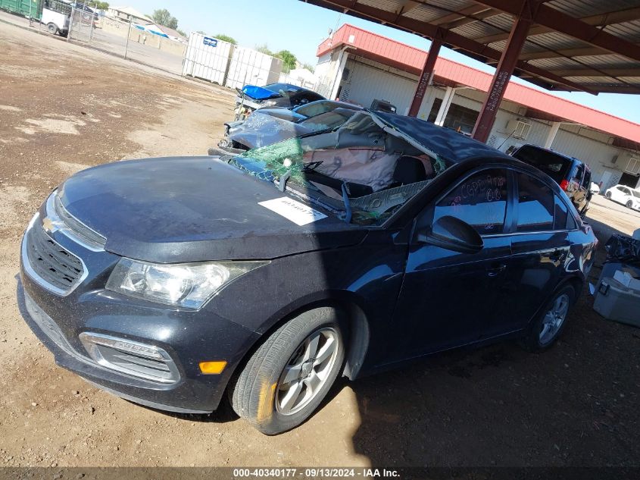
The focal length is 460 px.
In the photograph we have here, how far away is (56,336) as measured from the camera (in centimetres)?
223

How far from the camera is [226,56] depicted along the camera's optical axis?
101ft

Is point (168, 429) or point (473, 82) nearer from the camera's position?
point (168, 429)

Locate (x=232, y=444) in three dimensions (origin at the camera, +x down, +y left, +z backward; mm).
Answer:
(1082, 461, -2439)

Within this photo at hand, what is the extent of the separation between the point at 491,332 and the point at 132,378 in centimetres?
263

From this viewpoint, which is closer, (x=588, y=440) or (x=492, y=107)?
(x=588, y=440)

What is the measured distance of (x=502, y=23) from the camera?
44.8 ft

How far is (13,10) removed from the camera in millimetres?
36844

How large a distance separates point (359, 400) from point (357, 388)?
117 mm

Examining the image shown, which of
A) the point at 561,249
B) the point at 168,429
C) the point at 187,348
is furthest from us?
the point at 561,249

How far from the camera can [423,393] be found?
3.34 metres

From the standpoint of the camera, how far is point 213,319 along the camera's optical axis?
2055mm

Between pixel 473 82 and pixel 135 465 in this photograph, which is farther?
pixel 473 82

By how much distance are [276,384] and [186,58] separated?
32.8 metres

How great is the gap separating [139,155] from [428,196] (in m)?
5.79

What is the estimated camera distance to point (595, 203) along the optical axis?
93.8ft

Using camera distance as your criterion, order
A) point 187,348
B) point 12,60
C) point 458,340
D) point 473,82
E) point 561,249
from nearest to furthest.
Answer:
1. point 187,348
2. point 458,340
3. point 561,249
4. point 12,60
5. point 473,82

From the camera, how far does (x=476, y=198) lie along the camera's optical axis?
3145 millimetres

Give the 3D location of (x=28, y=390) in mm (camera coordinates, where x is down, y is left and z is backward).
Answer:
(798, 1551, -2453)

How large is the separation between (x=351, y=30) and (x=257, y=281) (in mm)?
25359

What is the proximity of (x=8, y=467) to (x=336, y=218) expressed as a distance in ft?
6.36

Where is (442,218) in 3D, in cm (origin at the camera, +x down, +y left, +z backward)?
(-13, -73, -275)

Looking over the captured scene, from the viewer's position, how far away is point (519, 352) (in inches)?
172
